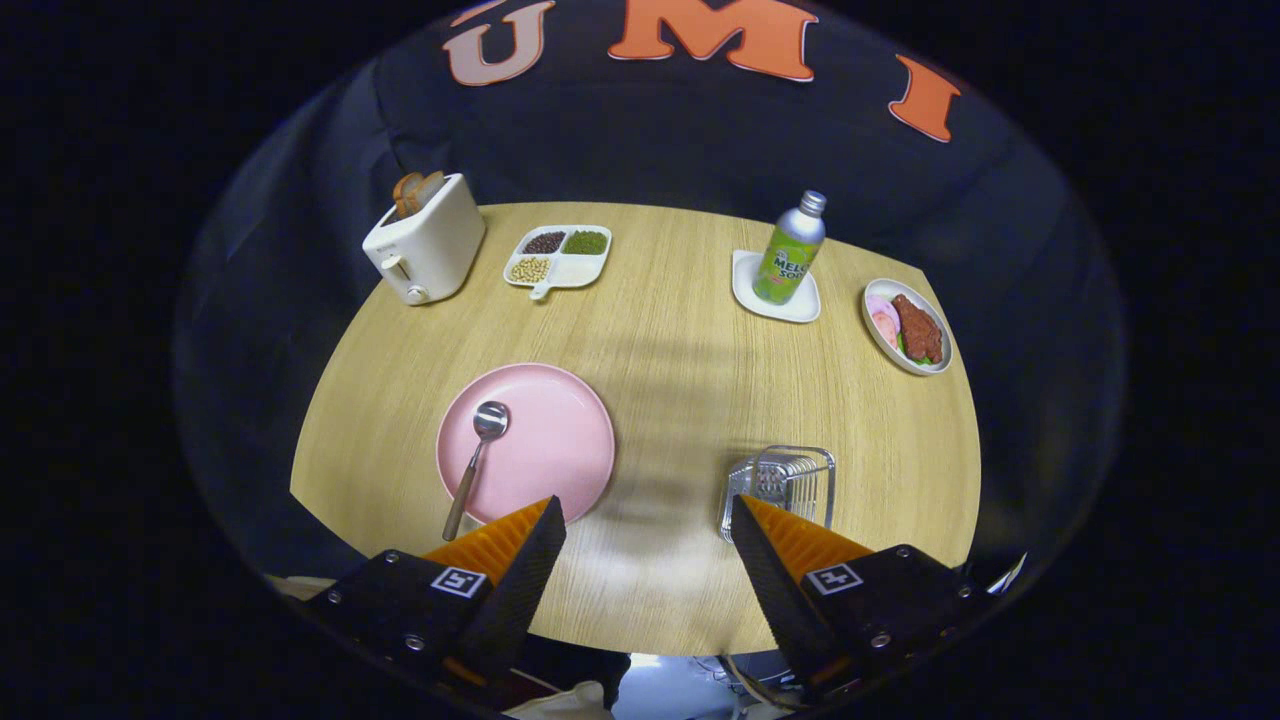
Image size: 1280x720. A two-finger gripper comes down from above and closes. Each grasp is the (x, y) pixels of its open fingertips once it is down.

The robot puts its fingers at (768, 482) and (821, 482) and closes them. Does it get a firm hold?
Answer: No

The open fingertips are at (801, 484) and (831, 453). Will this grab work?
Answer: Yes

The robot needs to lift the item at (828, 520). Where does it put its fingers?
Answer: [[793, 470], [842, 474]]

